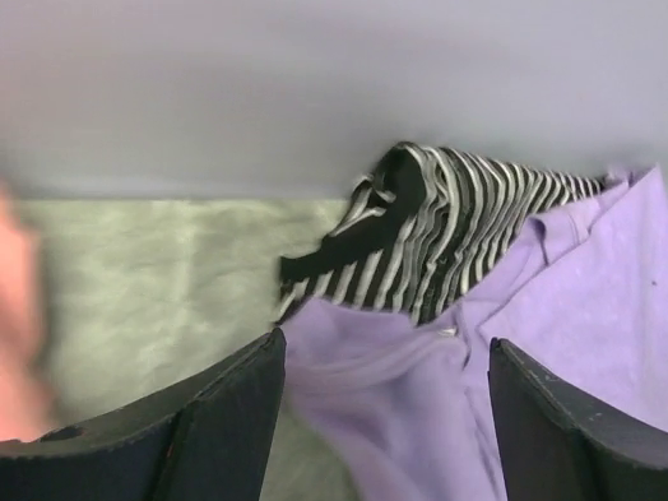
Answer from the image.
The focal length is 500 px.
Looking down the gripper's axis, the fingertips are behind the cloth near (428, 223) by 8.1 cm.
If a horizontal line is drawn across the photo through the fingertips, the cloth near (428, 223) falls above it.
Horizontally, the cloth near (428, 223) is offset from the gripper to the right.
